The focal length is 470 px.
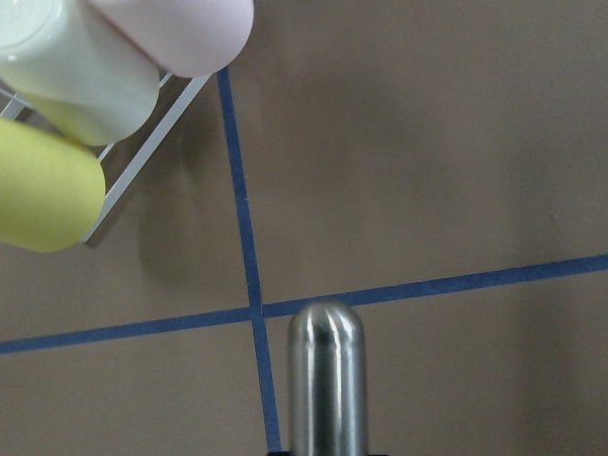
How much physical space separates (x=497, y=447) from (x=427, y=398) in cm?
4.9

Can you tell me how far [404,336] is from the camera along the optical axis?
0.314 meters

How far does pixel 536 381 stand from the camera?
294 mm

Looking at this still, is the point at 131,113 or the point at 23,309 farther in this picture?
the point at 23,309

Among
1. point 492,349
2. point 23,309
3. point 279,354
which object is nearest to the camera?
point 492,349

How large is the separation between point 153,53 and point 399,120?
16.8cm

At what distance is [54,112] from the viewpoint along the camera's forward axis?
255mm

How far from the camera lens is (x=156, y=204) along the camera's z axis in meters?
0.365

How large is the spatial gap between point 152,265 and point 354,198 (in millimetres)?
162

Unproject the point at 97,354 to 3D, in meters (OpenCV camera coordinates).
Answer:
(-0.159, 0.097, 0.360)

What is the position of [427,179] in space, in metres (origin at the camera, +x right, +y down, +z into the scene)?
(0.084, -0.033, 0.324)

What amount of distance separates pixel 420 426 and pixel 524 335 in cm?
8.8

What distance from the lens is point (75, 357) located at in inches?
14.31

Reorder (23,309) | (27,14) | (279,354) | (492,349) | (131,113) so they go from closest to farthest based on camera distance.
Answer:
1. (27,14)
2. (131,113)
3. (492,349)
4. (279,354)
5. (23,309)

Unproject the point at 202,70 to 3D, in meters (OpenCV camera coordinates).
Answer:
(-0.060, -0.094, 0.280)

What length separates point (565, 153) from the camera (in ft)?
1.009

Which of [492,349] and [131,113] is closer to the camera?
[131,113]

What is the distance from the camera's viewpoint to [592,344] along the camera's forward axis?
0.290 metres

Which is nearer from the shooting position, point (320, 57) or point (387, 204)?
point (387, 204)

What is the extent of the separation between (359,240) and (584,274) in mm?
142

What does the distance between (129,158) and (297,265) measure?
161 millimetres

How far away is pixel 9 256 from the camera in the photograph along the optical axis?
389 mm

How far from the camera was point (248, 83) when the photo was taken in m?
0.361
